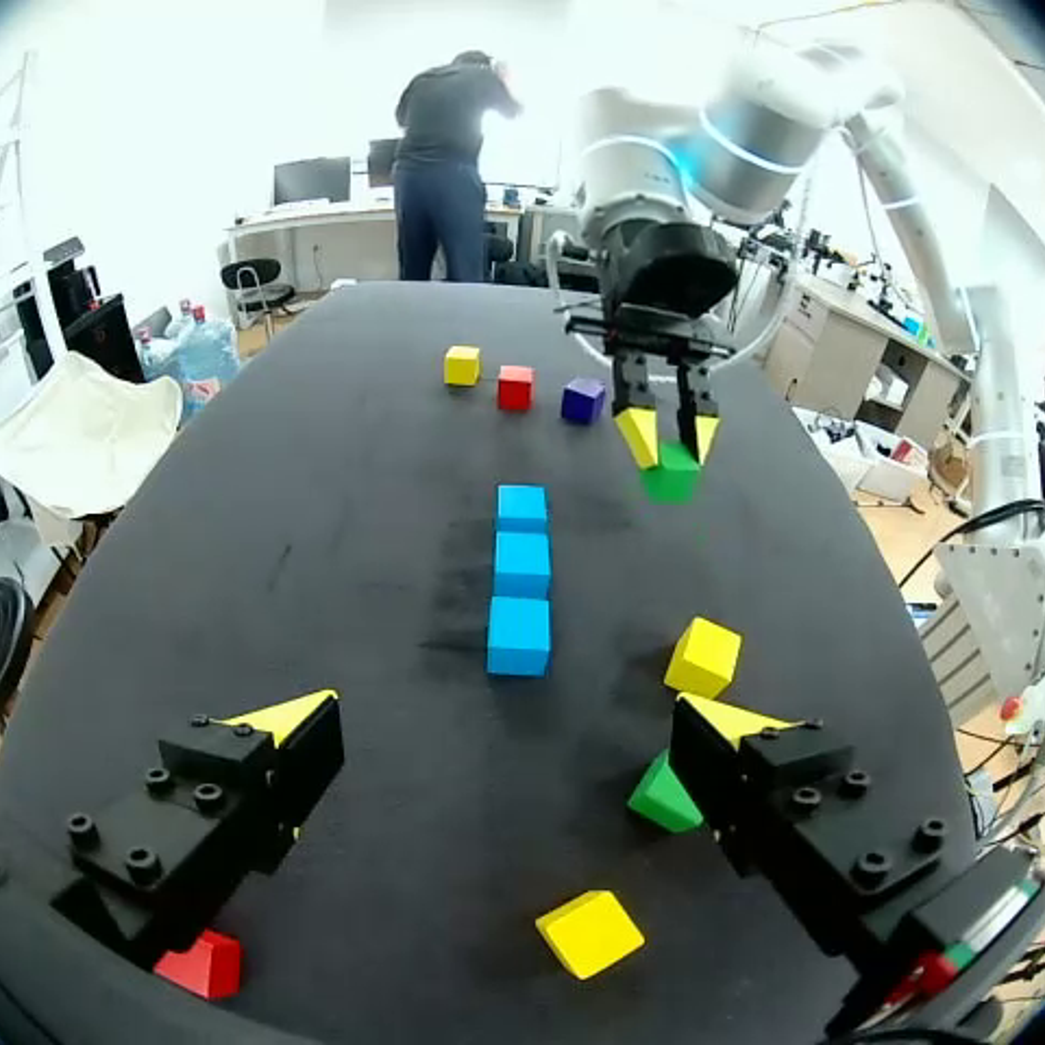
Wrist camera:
1. Would the blue cube @ 519,621 make it through a 0.57 in-wide passage? Reply YES or NO.
NO.
2. Say which is more distant from the camera: the green cube @ 660,795 or the blue cube @ 519,621.
Of the green cube @ 660,795 and the blue cube @ 519,621, the one with the larger depth is the blue cube.
3. How much is the distance from the blue cube @ 519,621 to the green cube @ 660,795, in inches? No need to be exact.
The blue cube @ 519,621 and the green cube @ 660,795 sit about 4 in from each other.
4. If I drew a straight line from the small red cube @ 514,379 to the yellow cube @ 708,647, how long would it be, in inches? No need to be exact.
Measured point to point, the small red cube @ 514,379 and the yellow cube @ 708,647 are 11 in apart.
